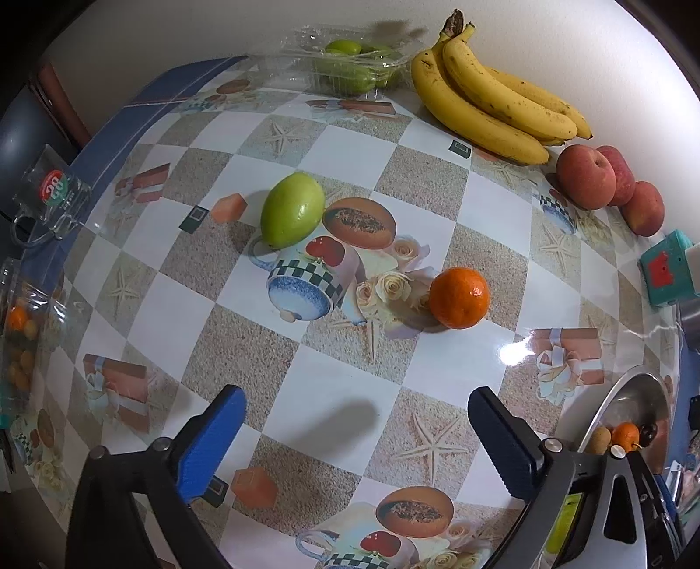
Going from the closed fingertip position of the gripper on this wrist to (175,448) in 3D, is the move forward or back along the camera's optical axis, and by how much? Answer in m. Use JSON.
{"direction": "back", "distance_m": 0.070}

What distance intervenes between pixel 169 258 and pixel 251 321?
3.70 inches

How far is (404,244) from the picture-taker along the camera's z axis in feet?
0.591

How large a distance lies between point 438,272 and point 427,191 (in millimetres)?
69

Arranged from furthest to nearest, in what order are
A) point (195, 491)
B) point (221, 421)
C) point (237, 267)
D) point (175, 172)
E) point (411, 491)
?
point (175, 172) > point (237, 267) > point (411, 491) > point (221, 421) > point (195, 491)

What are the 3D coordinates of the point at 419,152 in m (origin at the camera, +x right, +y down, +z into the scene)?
(0.057, -0.136, 0.202)

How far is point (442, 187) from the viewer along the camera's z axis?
192mm

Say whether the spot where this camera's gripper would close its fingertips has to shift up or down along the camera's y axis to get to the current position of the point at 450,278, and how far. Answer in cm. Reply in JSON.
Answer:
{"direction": "up", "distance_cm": 5.1}

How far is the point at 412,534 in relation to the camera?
5.02 inches

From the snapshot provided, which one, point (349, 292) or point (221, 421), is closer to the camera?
point (221, 421)

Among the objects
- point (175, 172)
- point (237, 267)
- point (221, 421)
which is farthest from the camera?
point (175, 172)

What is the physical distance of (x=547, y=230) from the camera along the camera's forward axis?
7.38 inches

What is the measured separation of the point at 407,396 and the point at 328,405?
0.048 m

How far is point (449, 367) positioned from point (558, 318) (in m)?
0.106

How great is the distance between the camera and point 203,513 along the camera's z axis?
0.406 ft

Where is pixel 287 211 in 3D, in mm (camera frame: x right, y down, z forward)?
(-40, -58, 149)

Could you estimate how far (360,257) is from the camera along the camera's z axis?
17.7 cm

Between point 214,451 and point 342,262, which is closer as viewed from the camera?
point 214,451

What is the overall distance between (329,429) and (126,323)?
0.179m

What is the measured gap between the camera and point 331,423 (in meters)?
0.149

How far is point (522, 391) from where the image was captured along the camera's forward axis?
6.11 inches

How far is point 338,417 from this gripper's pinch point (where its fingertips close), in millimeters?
37

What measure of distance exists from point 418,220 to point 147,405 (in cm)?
24.2

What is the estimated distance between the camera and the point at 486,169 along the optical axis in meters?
0.201

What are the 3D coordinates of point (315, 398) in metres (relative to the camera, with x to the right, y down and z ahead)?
(-0.023, 0.054, 0.153)

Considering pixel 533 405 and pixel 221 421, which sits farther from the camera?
pixel 533 405

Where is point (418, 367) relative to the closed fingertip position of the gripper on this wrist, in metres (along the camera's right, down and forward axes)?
(0.040, 0.002, 0.029)
